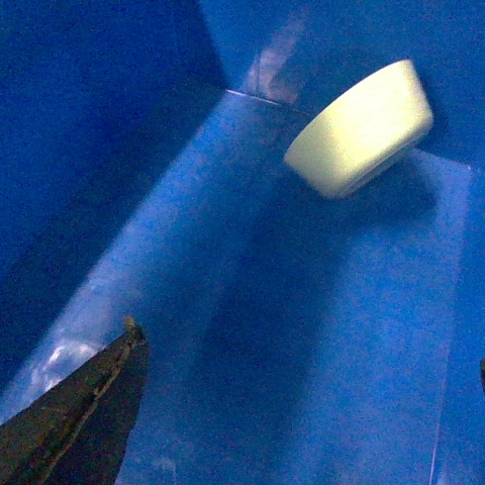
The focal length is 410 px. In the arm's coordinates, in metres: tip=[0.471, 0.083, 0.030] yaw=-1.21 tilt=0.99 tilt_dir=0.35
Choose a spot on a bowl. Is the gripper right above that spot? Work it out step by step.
Bowl: pixel (362, 127)
Going straight down, the gripper lands at: (289, 407)
Offset right in the picture ≈ 0.046 m
Offset up in the picture ≈ 0.173 m
Picture right, in the arm's axes = (cos(yaw), sin(yaw)) = (cos(-1.21), sin(-1.21)) = (0.353, -0.936)
Picture up, in the arm's axes = (-sin(yaw), cos(yaw)) = (0.936, 0.353)
Move = offset right · picture right + offset up · picture up = 0.046 · (0.353, -0.936) + 0.173 · (0.936, 0.353) = (0.178, 0.018) m
Goal = tip + move = (0.471, 0.083) + (0.178, 0.018) = (0.649, 0.101) m
Length of the move = √(0.178² + 0.018²) = 0.179 m
Lined up (within 0.02 m)? 0.179 ≥ 0.02, so no
